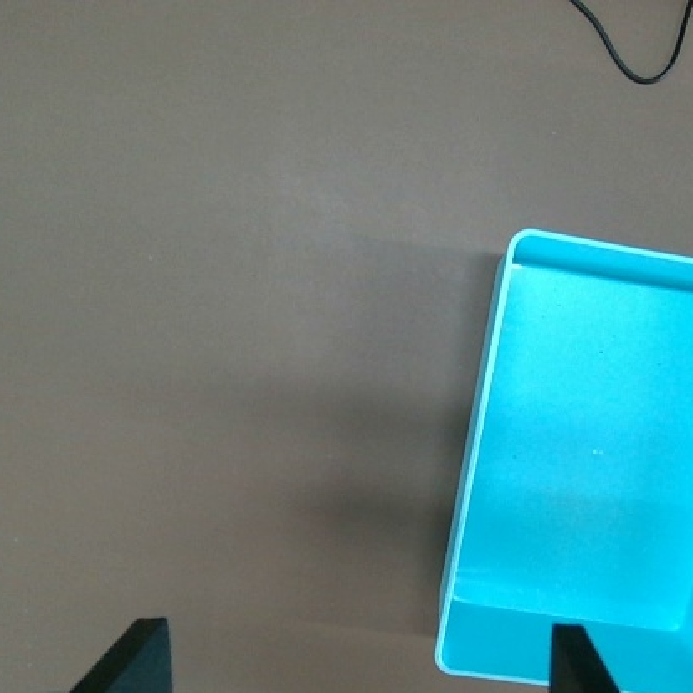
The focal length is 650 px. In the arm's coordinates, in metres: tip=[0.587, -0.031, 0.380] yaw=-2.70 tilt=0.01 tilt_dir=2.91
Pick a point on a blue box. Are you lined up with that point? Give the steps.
Blue box: at (657, 389)
Spot straight below the gripper: (387, 420)
Gap right in the picture: about 0.225 m
Gap up in the picture: about 0.023 m
Picture right, in the arm's axes = (cos(yaw), sin(yaw)) = (cos(-2.70), sin(-2.70)) = (-0.904, -0.427)
Picture up, in the arm's axes = (-sin(yaw), cos(yaw)) = (0.427, -0.904)
Move = gap right * picture right + gap up * picture up = 0.225 * (-0.904, -0.427) + 0.023 * (0.427, -0.904) = (-0.194, -0.117) m
Target = tip + move = (0.587, -0.031) + (-0.194, -0.117) = (0.393, -0.148) m
Length of the move = sqrt((-0.194)^2 + (-0.117)^2) = 0.227 m
Lined up (within 0.02 m)? 0.227 >= 0.02, so no
